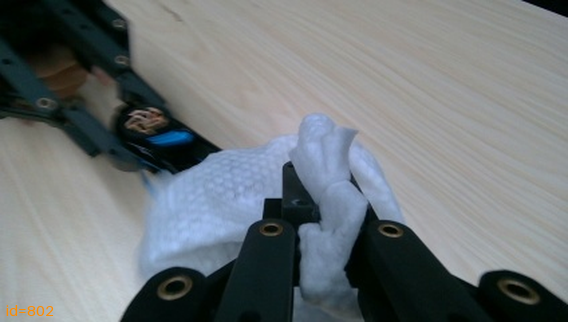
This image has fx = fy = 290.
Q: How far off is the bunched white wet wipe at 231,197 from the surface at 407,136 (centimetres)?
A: About 17.1 cm.
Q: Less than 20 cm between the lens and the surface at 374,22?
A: No.
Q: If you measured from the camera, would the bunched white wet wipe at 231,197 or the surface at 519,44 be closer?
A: The bunched white wet wipe at 231,197.
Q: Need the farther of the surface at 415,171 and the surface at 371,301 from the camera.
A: The surface at 415,171.
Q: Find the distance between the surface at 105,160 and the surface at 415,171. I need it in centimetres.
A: About 21.7 cm.
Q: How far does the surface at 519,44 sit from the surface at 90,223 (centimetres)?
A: About 40.8 cm.
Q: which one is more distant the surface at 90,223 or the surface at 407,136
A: The surface at 407,136.
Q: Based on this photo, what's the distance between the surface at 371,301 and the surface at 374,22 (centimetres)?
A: About 32.1 cm.
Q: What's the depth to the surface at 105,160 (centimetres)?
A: About 20.2 cm.
